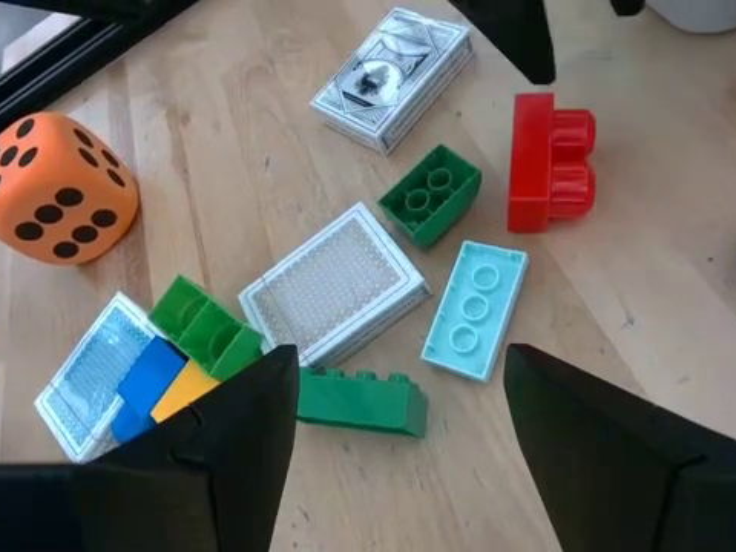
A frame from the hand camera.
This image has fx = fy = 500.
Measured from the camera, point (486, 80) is 304 millimetres away.
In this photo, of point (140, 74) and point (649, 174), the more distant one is point (140, 74).
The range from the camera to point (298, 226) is 312 millimetres.
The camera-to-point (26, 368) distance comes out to 353 millimetres.
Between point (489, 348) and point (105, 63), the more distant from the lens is point (105, 63).
